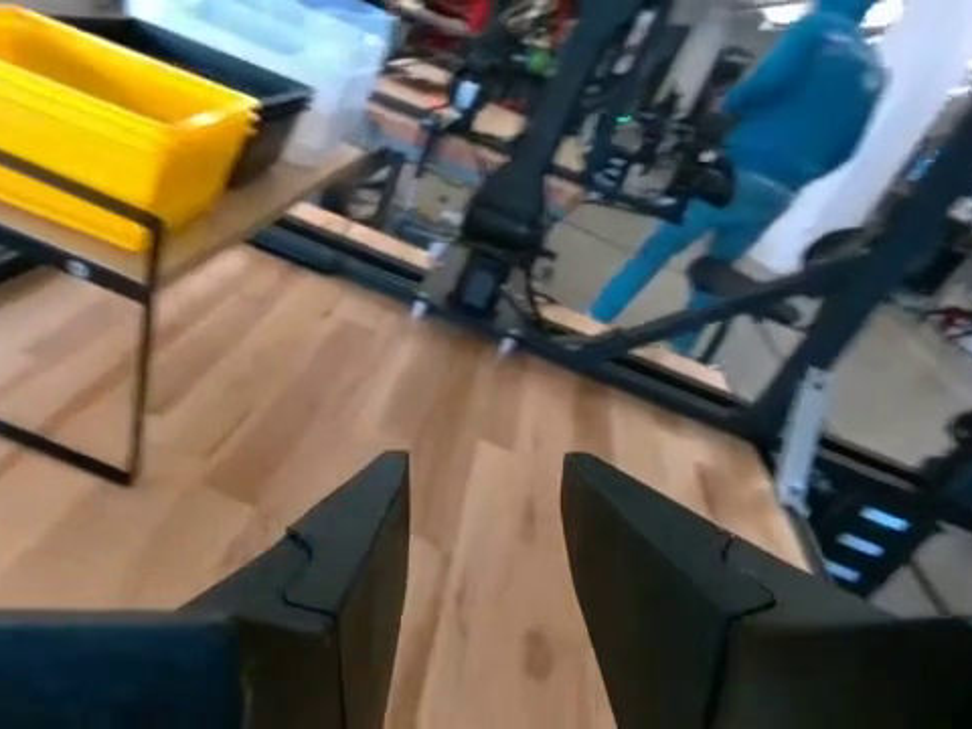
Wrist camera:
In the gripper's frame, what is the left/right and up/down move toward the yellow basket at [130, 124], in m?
left: 0.150 metres, up: 0.059 metres
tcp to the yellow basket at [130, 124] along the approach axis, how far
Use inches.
8.5 inches
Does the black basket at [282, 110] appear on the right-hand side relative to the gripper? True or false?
false
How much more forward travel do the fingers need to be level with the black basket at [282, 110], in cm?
41.6 centimetres
